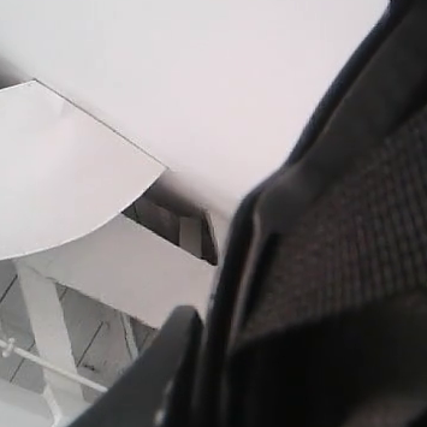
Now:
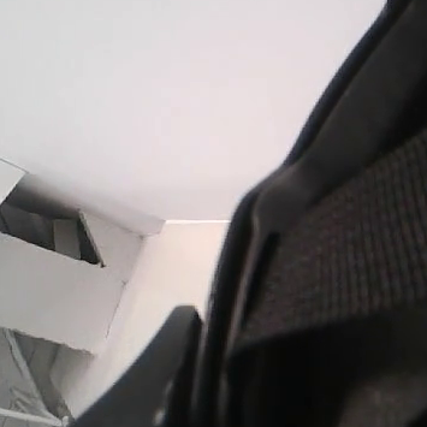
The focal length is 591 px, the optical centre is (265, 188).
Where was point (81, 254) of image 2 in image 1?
[202, 253]
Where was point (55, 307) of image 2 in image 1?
[173, 301]
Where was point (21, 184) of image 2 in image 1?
[160, 180]
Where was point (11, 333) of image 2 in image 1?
[127, 318]
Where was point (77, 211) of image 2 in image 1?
[204, 211]
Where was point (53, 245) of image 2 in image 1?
[178, 241]
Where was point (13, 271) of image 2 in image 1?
[140, 260]
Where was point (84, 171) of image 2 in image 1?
[222, 174]
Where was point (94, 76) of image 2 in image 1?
[258, 83]
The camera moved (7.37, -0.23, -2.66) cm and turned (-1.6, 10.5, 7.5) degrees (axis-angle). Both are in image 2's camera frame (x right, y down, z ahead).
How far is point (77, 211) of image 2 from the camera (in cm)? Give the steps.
Match in image 1: (204, 211)
Lens distortion: small
With the camera's turn undone = (204, 211) rotated by (1.6, -10.5, -7.5) degrees = (94, 210)
Disparity in x = 94 − 77 = 17 px
Pixels from centre = 94 − 265 = -171 px
Depth = (focal length × move right − pixels from centre × move ahead) / disparity = (591 × 7.37 − (-171) × (-2.66)) / 17 = (4355.67 − 454.86) / 17 = 3900.81 / 17 = 229.5 cm
